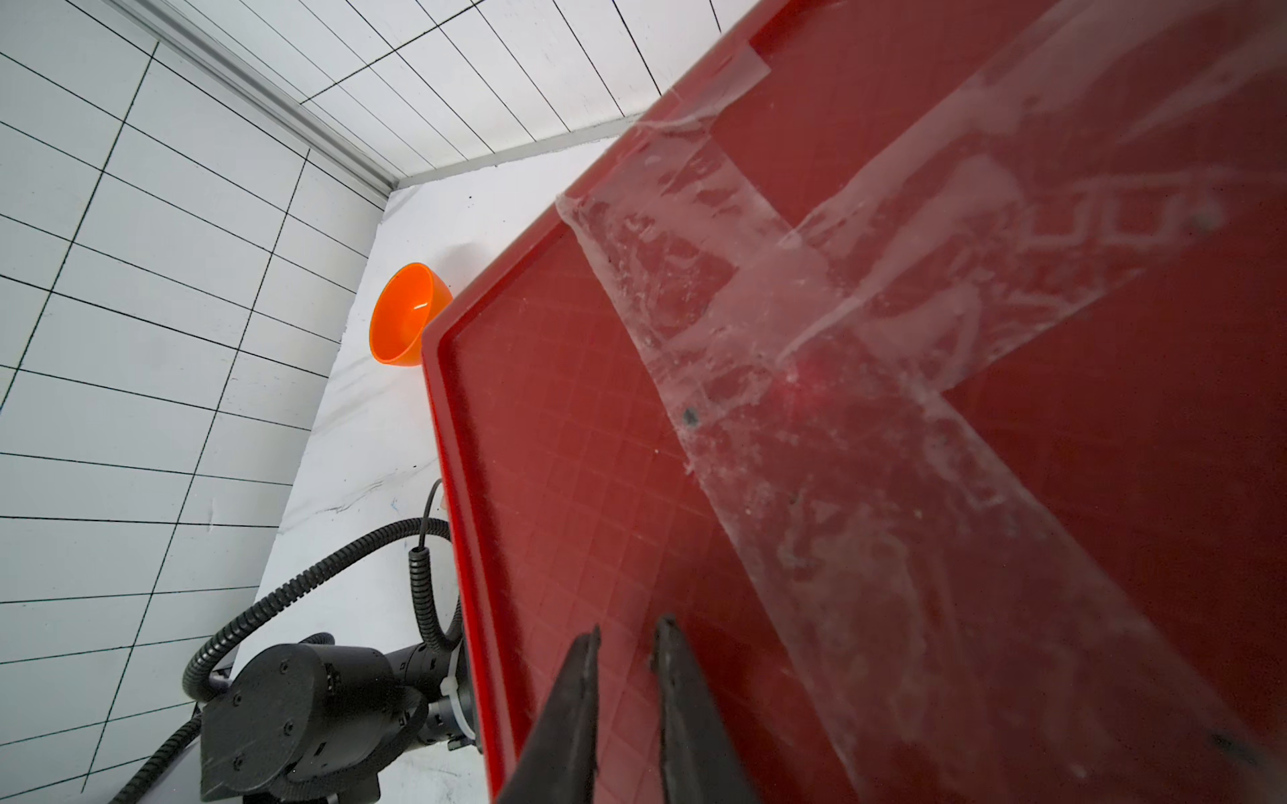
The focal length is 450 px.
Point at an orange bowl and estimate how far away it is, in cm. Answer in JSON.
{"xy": [413, 297], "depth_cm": 53.0}
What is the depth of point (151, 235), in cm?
53.4
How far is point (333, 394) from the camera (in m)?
0.62
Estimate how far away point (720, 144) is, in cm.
13.4
